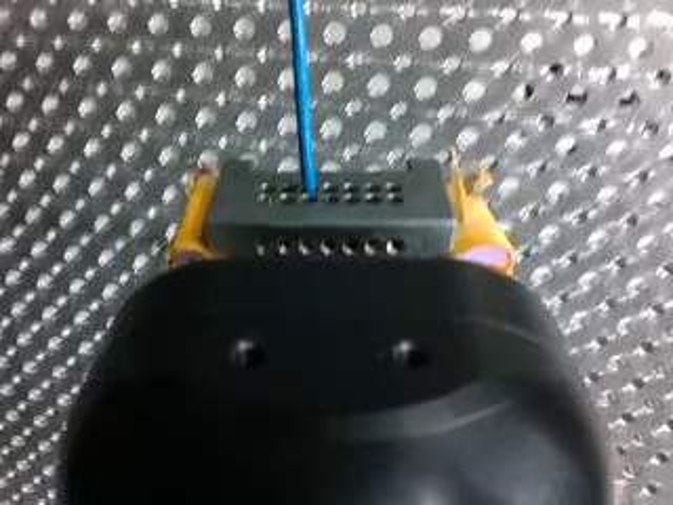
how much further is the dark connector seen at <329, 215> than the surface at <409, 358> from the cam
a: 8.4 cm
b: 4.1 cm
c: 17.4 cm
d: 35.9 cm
b
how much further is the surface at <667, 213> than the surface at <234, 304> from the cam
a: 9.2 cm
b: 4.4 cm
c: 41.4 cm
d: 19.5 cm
d
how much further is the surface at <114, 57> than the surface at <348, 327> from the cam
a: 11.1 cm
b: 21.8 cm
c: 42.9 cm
b
